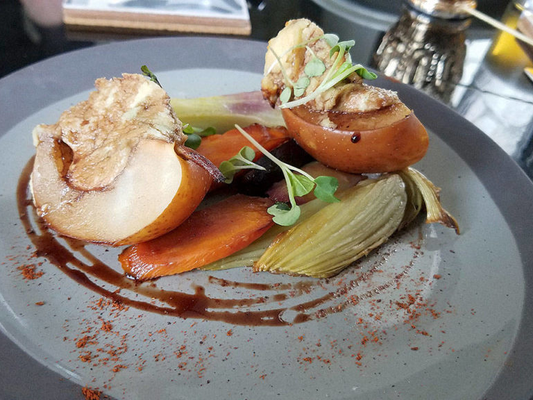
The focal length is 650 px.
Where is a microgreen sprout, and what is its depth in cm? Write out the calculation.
Position in the image: (291, 180)
Endpoints: (233, 156), (334, 202)
Span in the image = √((334 - 233)² + (202 - 156)²) = 111 px
Physical span ≈ 4.4 cm
Distance from the camera = focal length × physical span / span in the image = 650 × 4.4 / 111 = 25.8 cm
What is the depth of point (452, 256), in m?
0.255
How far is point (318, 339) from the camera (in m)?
0.226
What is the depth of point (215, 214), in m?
0.257
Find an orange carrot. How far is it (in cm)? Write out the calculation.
Position in the image: (201, 238)
Endpoints: (125, 271), (272, 203)
Span in the image = √((272 - 125)² + (271 - 203)²) = 162 px
Physical span ≈ 6.2 cm
Distance from the camera = focal length × physical span / span in the image = 650 × 6.2 / 162 = 24.9 cm
